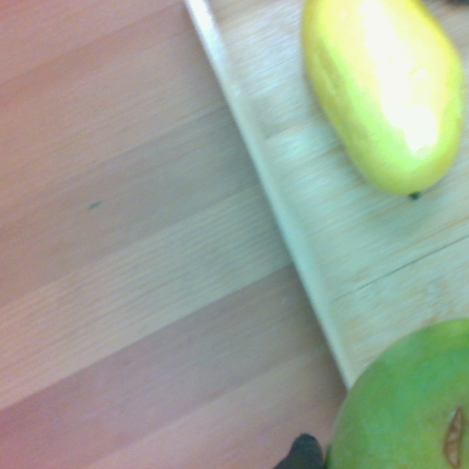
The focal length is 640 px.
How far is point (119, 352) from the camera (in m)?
0.315
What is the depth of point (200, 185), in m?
0.326
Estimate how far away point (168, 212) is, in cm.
32.3
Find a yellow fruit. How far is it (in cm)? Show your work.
Position in the image: (383, 64)
Edges: (323, 109), (447, 36)
Size in pixels = √((447 − 323)² + (109 − 36)²) = 144 px
Physical size ≈ 6.5 cm
Depth = focal length × physical size / size in pixels = 640 × 6.5 / 144 = 28.9 cm
